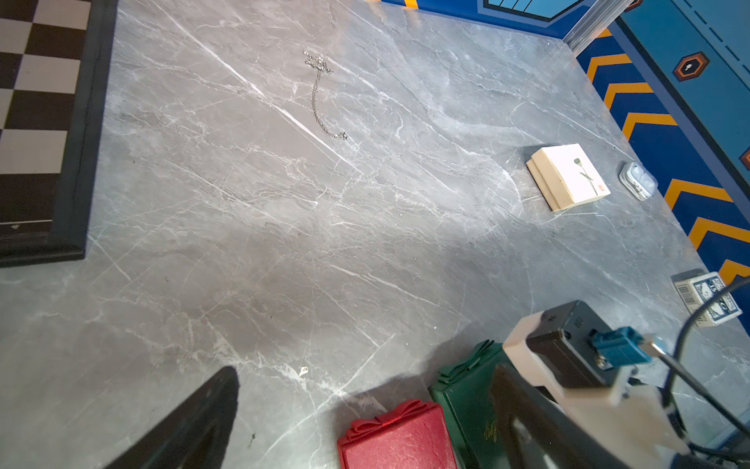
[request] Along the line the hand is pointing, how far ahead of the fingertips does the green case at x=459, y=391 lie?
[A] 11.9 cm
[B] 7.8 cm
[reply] B
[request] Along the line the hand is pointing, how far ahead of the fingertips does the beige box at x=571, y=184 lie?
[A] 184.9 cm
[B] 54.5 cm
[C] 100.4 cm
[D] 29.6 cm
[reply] D
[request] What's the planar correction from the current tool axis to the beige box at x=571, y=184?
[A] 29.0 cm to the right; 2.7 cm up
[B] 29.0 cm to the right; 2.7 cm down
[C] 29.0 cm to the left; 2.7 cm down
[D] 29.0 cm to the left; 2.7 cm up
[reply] B
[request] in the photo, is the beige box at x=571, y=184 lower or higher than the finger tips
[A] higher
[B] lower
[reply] A
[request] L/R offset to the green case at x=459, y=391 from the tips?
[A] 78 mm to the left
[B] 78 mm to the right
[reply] B
